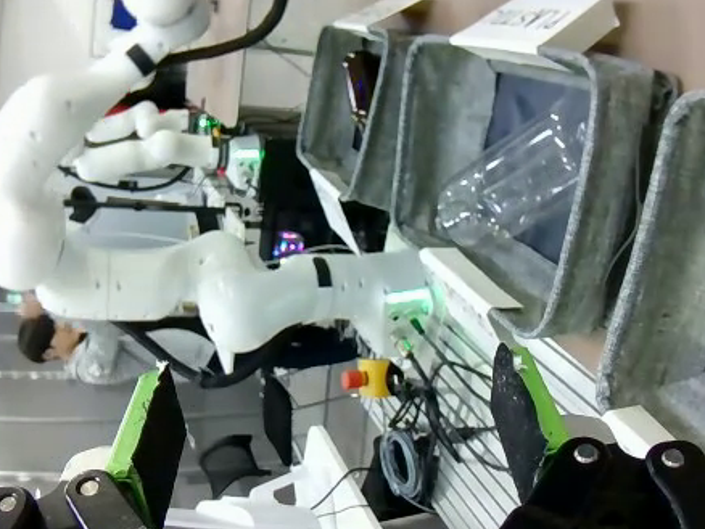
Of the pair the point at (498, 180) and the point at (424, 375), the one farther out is the point at (424, 375).
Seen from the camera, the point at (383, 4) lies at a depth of 30.4 in.
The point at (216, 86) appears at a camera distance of 79.9 in.
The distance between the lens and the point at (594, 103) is 14.3 in.
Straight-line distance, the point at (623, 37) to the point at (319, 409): 112.3 in.
